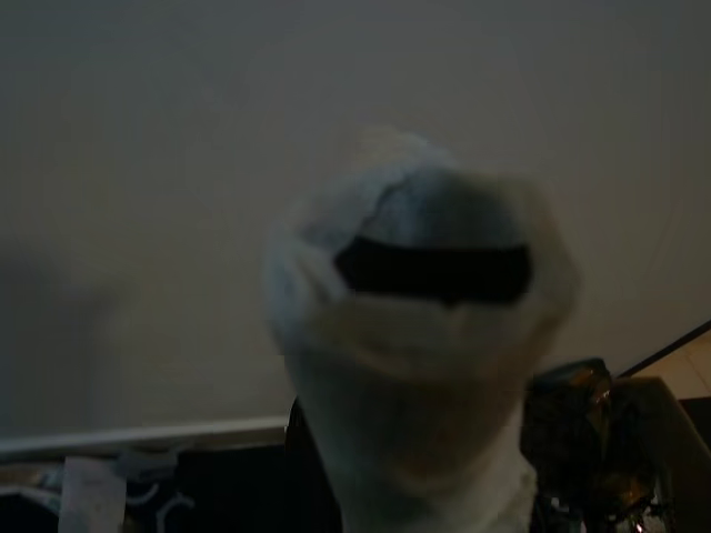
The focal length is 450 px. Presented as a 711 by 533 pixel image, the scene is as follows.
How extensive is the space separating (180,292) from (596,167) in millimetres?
363

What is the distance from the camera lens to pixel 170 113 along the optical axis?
266 millimetres

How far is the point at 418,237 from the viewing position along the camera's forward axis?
105mm

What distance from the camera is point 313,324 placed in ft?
0.272

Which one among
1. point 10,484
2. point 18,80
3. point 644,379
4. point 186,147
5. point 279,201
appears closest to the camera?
point 18,80

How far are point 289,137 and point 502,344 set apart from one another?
0.234 meters

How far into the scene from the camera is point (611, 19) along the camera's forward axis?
0.271 metres

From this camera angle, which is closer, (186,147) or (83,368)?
(186,147)

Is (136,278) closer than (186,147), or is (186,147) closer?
(186,147)

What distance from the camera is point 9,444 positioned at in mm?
554

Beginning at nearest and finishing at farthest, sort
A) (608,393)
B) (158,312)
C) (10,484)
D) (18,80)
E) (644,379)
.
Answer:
(18,80) < (158,312) < (10,484) < (608,393) < (644,379)

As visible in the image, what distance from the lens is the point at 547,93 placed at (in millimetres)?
303

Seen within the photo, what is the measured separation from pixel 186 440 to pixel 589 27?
0.653m

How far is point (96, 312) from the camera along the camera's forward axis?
0.392m

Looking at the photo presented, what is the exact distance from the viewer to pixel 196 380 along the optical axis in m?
0.520

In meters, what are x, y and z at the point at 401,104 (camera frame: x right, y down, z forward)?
(0.025, -0.102, 0.290)

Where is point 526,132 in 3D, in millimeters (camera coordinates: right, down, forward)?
(118, -95, 326)

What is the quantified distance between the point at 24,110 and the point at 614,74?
36.1 centimetres

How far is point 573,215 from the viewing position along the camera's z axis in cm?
41.2

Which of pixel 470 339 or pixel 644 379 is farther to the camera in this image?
pixel 644 379

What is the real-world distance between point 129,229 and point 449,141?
0.782 ft

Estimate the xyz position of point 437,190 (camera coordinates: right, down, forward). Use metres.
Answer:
(0.018, -0.017, 0.107)

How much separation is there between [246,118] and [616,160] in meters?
0.291
